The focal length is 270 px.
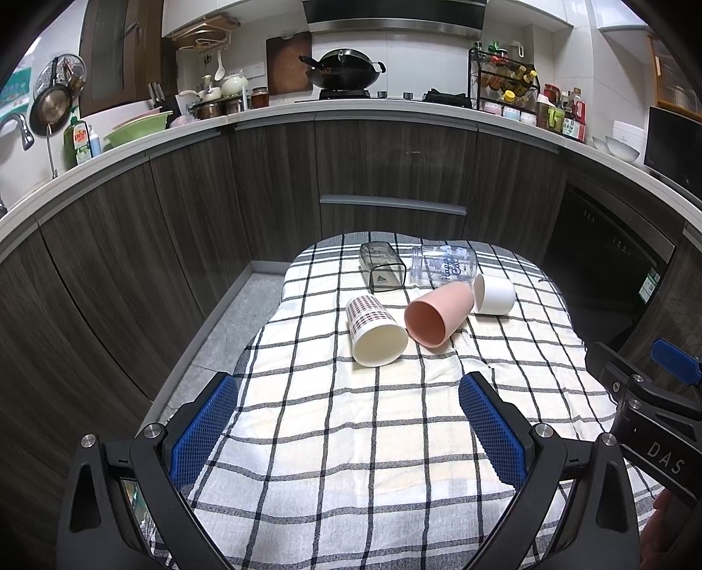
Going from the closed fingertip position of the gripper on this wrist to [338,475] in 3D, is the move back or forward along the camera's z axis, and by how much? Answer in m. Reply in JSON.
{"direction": "forward", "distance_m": 0.110}

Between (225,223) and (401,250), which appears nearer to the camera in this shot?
(401,250)

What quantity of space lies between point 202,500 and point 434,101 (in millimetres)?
1328

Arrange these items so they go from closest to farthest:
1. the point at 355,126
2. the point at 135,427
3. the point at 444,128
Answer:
1. the point at 135,427
2. the point at 444,128
3. the point at 355,126

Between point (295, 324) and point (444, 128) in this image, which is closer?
point (295, 324)

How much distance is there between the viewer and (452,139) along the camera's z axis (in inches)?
31.18

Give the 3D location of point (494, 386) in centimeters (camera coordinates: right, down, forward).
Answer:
(20.3, 12.3, 31.9)

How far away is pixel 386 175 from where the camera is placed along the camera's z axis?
36.91 inches

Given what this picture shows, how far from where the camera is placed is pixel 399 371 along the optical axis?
351mm

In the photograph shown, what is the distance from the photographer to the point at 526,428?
0.065m

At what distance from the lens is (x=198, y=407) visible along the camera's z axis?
78 millimetres

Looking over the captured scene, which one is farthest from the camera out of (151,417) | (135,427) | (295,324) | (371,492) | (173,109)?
(173,109)

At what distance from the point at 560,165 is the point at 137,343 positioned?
1.615 metres

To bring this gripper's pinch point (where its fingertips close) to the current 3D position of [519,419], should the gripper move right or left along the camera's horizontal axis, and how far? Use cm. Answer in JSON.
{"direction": "right", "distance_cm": 5.8}

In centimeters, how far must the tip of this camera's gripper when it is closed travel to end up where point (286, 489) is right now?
19.7

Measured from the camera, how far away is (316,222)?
1122 millimetres

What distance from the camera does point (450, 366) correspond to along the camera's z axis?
351 millimetres

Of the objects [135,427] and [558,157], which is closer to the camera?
[135,427]

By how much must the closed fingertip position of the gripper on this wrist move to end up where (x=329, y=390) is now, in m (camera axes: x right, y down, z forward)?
(-0.023, 0.083, 0.200)

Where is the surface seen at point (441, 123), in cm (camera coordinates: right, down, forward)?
(32.7, -61.3, 76.2)

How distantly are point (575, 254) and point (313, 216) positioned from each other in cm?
107.1

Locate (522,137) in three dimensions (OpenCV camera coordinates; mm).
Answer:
(641, -588, 706)

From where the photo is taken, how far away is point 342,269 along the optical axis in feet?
1.765

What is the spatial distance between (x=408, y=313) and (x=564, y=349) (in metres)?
0.299

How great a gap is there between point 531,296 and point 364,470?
18.18 inches

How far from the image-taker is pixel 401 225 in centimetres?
106.0

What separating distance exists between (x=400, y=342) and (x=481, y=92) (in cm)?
143.1
